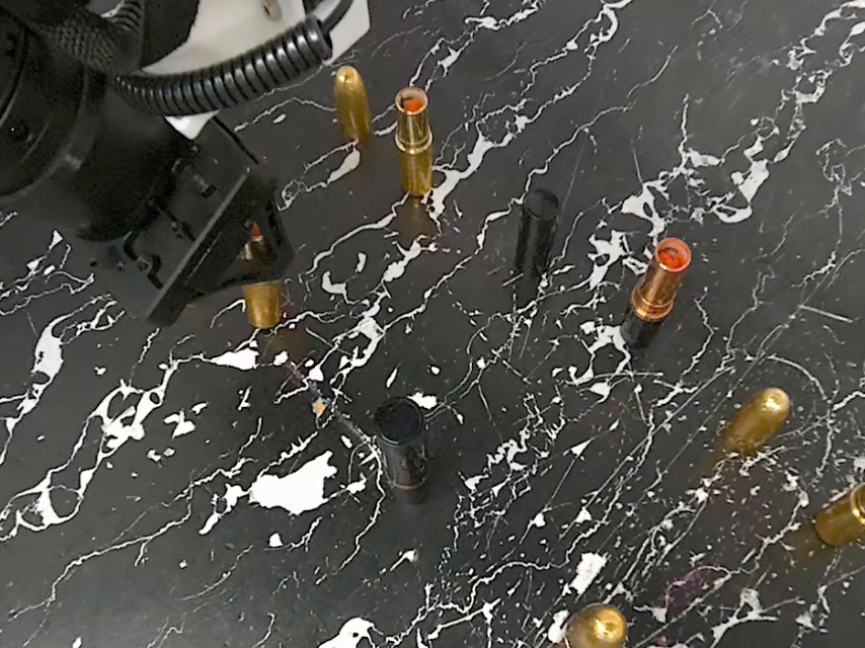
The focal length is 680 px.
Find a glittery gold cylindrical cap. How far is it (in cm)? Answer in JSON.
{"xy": [755, 422], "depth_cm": 32.1}
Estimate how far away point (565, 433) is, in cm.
34.4
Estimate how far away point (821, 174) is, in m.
0.404
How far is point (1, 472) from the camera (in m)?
0.335
